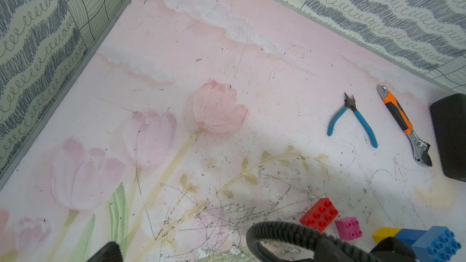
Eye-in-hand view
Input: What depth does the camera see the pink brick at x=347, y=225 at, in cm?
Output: About 35.6 cm
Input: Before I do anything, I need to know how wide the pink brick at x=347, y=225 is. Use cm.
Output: About 3.8 cm
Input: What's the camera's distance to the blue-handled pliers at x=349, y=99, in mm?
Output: About 464 mm
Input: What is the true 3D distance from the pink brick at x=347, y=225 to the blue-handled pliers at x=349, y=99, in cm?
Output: About 26.1 cm
